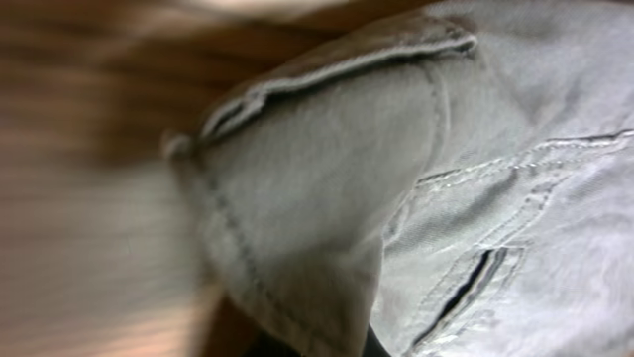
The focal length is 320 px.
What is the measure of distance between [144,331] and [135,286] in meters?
0.025

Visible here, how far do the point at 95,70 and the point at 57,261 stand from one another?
54 millimetres

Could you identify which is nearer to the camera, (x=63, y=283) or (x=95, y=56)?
(x=95, y=56)

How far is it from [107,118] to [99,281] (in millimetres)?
52

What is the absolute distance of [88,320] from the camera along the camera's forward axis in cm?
10.1

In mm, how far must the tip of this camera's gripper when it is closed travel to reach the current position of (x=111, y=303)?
64

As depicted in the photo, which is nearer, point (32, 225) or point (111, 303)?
point (32, 225)

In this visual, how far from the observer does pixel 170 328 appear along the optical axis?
0.381 feet

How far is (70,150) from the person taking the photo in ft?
0.233

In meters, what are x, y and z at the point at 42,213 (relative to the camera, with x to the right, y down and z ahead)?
(-0.066, 0.008, 0.077)

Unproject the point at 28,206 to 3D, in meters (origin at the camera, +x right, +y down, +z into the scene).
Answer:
(-0.068, 0.006, 0.074)

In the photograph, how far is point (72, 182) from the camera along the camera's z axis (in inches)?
2.94

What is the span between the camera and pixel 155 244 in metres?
0.092

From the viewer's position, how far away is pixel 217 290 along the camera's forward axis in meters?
0.113

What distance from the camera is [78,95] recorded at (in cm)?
6.7

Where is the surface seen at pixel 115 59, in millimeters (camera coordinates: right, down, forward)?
(-42, -25, 66)

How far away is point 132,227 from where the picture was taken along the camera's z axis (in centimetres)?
8.7

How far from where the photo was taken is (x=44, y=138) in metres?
0.068

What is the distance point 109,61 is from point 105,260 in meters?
0.056

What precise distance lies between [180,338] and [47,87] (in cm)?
9.8

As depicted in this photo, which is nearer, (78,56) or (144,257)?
(78,56)

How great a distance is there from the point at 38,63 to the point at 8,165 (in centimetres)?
2.4

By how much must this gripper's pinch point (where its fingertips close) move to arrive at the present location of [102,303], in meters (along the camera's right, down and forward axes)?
(-0.066, 0.005, 0.003)
